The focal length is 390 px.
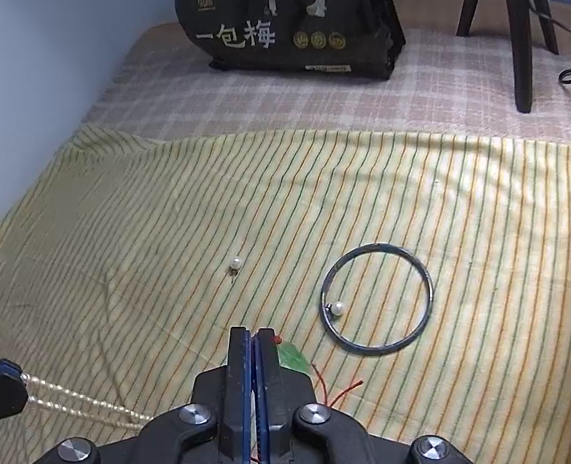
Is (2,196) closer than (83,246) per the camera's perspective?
No

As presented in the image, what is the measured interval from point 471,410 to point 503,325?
2.05 inches

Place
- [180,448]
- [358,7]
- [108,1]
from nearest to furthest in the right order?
[180,448] → [358,7] → [108,1]

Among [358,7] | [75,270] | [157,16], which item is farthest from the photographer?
[157,16]

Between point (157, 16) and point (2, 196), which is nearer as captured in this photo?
point (2, 196)

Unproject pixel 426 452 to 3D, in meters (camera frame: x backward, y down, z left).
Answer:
(-0.065, 0.044, -0.030)

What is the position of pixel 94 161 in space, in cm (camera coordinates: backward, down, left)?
(-41.4, -8.6, 22.7)

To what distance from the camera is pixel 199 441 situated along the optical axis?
7.1cm

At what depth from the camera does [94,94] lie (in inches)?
20.03

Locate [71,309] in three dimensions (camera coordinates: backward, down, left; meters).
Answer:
(-0.302, 0.071, 0.191)

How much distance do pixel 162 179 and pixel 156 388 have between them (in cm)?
19.6

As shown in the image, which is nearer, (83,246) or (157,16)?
(83,246)

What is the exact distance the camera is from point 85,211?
0.36 meters

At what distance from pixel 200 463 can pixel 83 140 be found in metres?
0.46

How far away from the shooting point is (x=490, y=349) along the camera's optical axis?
18.8 cm

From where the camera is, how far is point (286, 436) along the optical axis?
0.07 meters

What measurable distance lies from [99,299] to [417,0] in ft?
1.60

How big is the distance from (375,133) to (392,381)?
0.608 feet

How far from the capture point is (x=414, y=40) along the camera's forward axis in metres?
0.36

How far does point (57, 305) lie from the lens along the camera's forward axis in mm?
310

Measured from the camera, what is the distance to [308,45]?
0.33 metres

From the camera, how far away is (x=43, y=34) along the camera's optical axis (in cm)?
40.5

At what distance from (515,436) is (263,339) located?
0.520 feet
